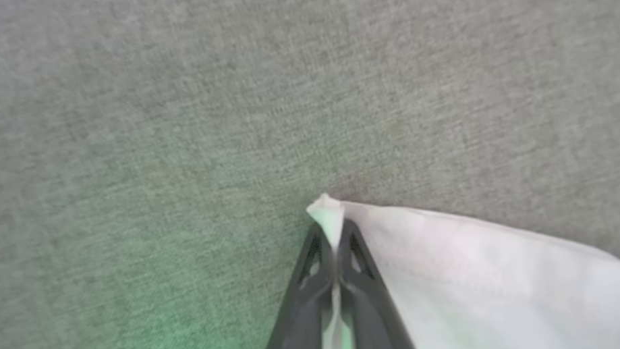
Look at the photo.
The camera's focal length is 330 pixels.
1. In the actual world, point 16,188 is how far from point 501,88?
Approx. 5.4in.
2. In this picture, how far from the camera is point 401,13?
Approx. 3.5in.
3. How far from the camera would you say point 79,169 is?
Approx. 3.6in.
